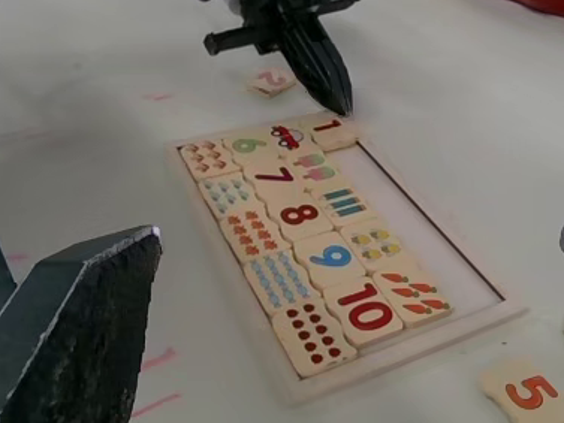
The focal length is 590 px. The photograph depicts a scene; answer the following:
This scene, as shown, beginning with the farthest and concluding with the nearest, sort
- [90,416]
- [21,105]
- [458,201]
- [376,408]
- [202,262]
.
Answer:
[21,105] > [458,201] > [202,262] > [376,408] > [90,416]

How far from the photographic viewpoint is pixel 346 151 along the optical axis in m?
0.375

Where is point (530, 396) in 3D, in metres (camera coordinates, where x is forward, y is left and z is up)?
(0.244, -0.106, -0.079)

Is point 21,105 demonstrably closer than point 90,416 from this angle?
No

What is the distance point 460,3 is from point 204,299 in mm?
461

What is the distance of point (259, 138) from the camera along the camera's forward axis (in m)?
0.381

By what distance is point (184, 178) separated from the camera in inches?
13.74

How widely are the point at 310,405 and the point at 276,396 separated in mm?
15

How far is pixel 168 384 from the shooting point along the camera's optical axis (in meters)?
0.244

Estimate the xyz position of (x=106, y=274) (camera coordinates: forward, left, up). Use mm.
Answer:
(82, 24, -9)

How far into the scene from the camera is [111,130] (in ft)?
1.268

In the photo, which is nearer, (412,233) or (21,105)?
(412,233)

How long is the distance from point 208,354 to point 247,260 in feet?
0.187

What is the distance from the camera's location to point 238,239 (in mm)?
307

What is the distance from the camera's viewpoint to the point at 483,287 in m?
0.291

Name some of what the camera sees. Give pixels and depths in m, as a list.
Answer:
- small tile [270, 82]: 0.440 m

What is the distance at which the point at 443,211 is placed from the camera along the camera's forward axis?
1.097ft

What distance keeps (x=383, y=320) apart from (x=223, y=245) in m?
0.092
